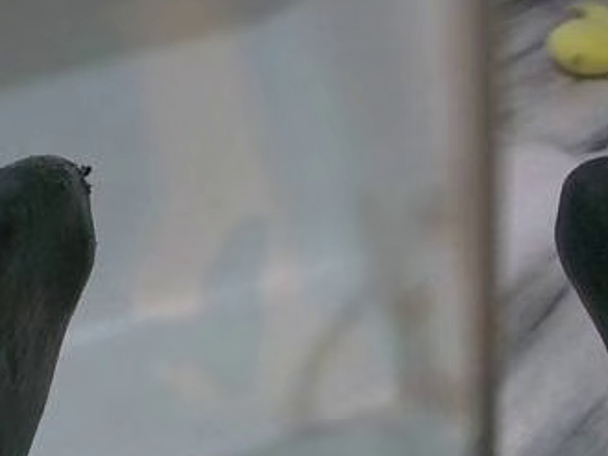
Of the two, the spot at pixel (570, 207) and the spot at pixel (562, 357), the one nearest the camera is the spot at pixel (570, 207).
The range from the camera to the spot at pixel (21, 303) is 8 cm.
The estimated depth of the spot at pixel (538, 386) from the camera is 96 cm.
